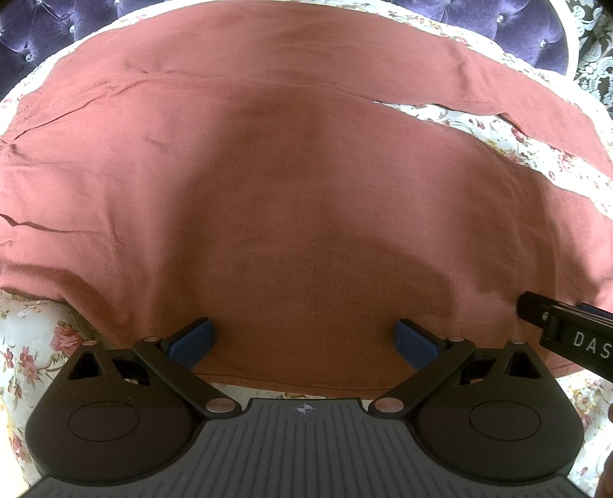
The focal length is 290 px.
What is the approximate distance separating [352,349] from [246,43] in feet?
0.929

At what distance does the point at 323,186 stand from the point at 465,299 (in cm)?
10.2

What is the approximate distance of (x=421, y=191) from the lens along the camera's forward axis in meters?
0.160

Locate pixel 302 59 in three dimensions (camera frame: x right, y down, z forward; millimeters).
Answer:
(-1, -170, 207)

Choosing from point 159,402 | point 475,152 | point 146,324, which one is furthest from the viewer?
point 475,152

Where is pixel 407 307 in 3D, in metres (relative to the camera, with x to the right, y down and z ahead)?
(0.052, 0.027, 0.136)

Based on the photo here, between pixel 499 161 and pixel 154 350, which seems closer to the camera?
pixel 154 350

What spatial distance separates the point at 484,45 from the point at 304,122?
375 millimetres

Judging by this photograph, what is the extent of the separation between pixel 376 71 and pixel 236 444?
0.872ft

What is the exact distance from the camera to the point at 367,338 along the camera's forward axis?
0.131 meters

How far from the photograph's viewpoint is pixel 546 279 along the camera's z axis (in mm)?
143

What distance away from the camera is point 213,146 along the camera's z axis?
0.161 meters

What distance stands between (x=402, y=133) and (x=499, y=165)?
0.083 m

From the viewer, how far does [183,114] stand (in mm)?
170

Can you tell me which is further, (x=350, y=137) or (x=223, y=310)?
(x=350, y=137)

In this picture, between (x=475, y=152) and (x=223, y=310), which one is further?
(x=475, y=152)

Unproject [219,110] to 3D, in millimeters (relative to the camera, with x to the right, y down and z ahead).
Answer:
(-57, -98, 170)

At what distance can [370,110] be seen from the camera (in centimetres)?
17.8

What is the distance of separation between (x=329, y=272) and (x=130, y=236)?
115 mm

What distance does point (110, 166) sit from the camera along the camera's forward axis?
0.161 m

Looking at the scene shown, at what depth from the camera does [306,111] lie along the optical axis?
0.569 ft

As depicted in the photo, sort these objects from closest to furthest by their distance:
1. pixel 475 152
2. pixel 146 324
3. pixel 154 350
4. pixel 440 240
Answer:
pixel 154 350, pixel 146 324, pixel 440 240, pixel 475 152

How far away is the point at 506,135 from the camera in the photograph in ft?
0.632
